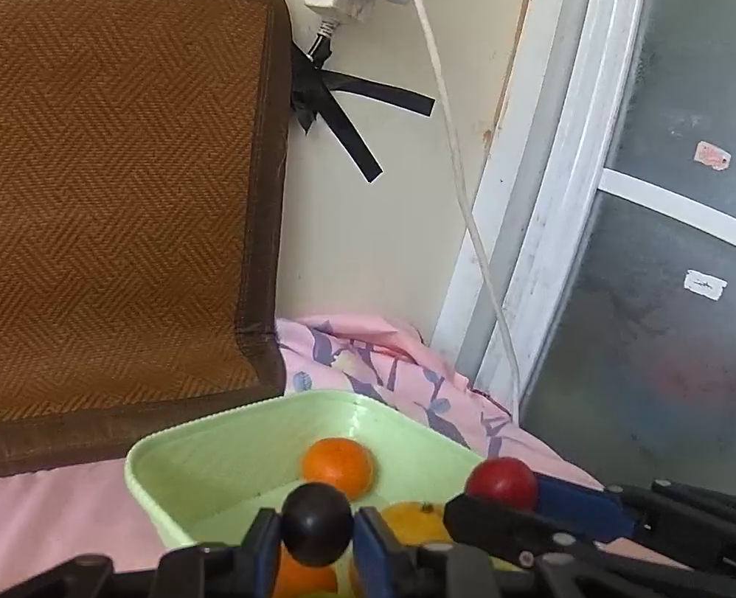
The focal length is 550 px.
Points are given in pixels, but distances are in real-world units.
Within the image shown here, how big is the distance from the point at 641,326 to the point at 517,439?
0.568ft

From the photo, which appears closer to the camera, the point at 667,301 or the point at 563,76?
the point at 667,301

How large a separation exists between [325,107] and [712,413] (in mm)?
438

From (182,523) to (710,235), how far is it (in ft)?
1.594

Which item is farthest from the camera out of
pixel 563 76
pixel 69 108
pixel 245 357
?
pixel 563 76

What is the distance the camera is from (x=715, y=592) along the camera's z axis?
0.369 feet

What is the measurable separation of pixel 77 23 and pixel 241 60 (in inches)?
4.75

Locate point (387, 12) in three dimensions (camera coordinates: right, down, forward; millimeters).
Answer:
(22, -261, 449)

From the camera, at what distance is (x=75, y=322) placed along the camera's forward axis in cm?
34.8

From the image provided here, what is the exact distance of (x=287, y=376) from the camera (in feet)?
1.451

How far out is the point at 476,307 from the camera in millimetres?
619

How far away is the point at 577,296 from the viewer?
0.544 m

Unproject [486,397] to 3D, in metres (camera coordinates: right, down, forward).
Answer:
(0.128, 0.102, 0.573)

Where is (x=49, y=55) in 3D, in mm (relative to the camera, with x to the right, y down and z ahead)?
(-190, -161, 277)

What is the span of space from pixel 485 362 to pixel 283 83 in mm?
384

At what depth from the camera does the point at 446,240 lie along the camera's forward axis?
61.2 centimetres

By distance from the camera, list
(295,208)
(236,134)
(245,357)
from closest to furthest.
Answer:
(236,134)
(245,357)
(295,208)

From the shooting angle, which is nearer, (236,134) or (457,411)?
(236,134)

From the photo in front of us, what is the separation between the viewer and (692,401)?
44.9cm

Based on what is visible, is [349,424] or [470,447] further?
[470,447]

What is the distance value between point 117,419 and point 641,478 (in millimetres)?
482

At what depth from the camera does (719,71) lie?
0.419 meters

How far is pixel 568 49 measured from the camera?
0.545m
